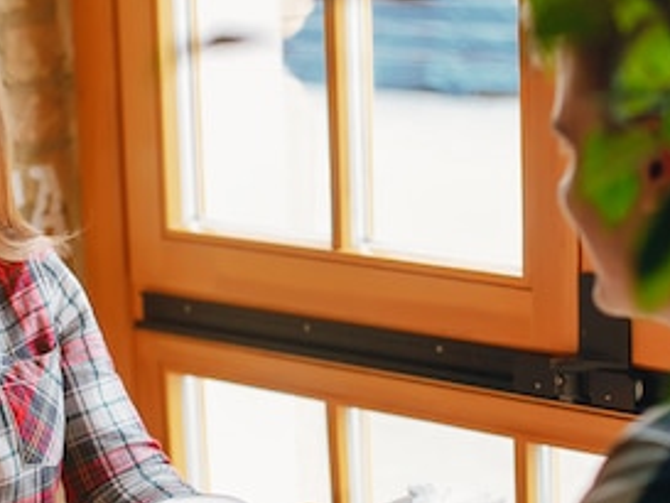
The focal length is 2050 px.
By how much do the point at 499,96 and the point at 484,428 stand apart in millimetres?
421

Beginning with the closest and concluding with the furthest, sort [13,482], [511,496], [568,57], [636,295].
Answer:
[636,295], [568,57], [13,482], [511,496]

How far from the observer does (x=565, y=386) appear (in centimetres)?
250

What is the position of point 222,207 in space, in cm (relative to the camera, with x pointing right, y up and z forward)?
(-16, 6, 297)

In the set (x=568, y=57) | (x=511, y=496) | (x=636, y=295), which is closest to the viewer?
(x=636, y=295)

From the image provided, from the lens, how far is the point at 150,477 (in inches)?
88.7

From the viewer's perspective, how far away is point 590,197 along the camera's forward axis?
73 cm

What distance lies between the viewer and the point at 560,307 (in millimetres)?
2520

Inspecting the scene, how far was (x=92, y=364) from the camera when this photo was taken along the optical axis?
231cm

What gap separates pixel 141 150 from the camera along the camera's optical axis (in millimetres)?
2982

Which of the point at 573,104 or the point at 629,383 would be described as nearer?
the point at 573,104

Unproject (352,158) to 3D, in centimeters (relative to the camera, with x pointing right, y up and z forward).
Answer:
(2, 12, 276)

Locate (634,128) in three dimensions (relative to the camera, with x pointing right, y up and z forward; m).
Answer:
(0.11, 0.04, 0.73)

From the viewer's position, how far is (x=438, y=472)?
2746 millimetres

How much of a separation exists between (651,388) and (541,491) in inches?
10.0

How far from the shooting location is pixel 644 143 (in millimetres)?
716

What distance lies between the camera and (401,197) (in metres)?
2.73

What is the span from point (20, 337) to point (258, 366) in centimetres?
68

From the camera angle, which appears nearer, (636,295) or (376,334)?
(636,295)

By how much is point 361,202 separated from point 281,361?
0.26m

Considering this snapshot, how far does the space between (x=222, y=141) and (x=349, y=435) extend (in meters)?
0.47

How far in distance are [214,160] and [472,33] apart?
528 millimetres

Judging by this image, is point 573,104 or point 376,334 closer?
point 573,104
